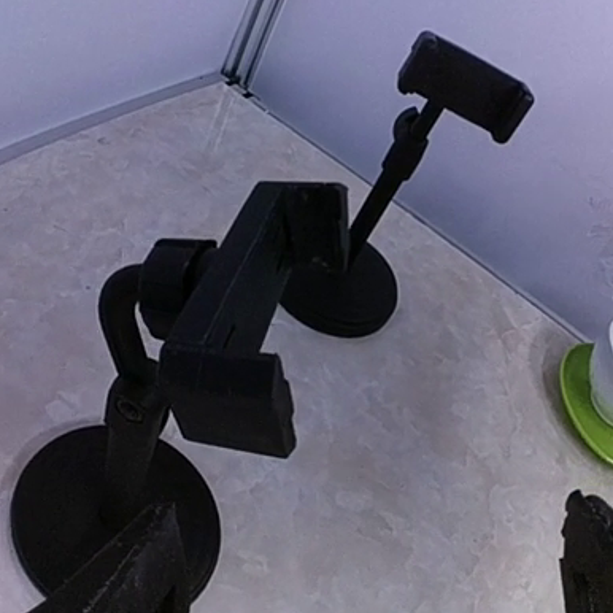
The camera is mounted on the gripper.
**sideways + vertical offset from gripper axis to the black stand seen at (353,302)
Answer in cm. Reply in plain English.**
You'd move 1.0 cm left and 13.7 cm down.

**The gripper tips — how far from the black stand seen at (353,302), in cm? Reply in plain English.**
Estimated at 34.1 cm.

